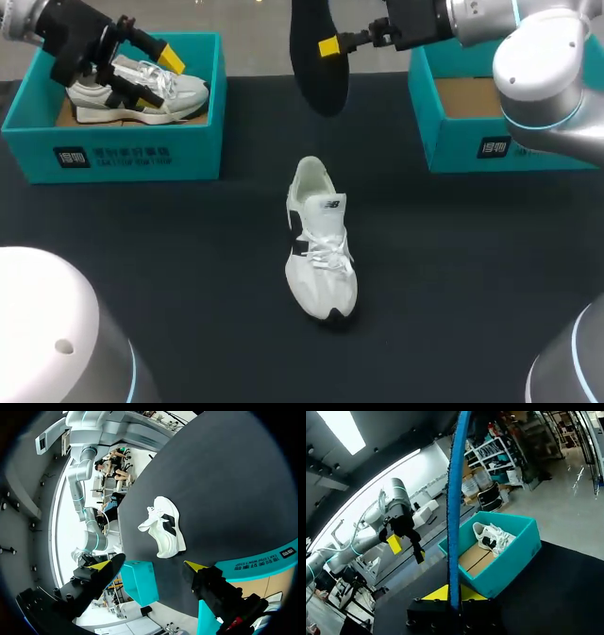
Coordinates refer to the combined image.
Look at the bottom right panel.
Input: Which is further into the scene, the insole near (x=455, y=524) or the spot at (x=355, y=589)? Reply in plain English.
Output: The spot at (x=355, y=589) lies farther out.
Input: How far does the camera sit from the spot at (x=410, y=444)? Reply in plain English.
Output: The camera is 4.1 meters from the spot at (x=410, y=444).
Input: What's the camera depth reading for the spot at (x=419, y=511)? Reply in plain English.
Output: Depth: 2.2 meters.
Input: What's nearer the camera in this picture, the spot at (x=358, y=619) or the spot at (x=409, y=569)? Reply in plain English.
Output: The closer one is the spot at (x=409, y=569).
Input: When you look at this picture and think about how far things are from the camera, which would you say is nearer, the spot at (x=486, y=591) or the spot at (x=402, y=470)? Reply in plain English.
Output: That would be the spot at (x=486, y=591).
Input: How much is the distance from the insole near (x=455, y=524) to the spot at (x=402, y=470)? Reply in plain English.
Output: Roughly 4.8 meters in a straight line.
